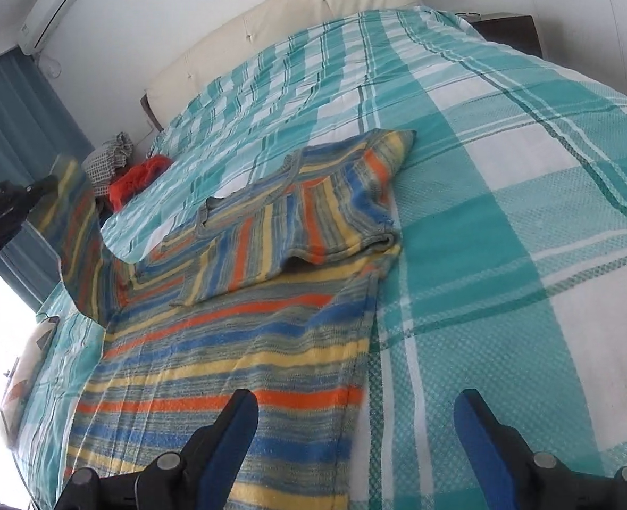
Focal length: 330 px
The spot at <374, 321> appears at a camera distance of 6.9 in.
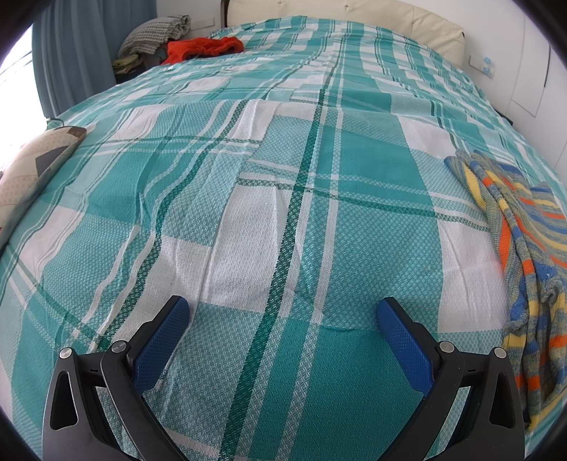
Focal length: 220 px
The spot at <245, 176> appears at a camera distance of 5.5 in.
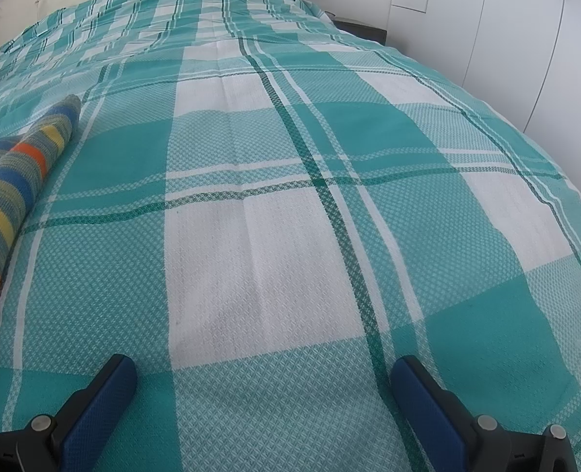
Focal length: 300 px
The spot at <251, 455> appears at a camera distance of 2.8 in.
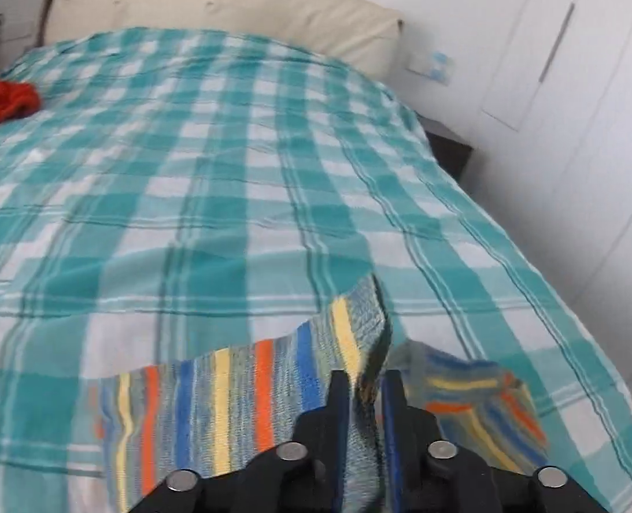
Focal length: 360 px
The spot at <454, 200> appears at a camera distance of 30.7 in.
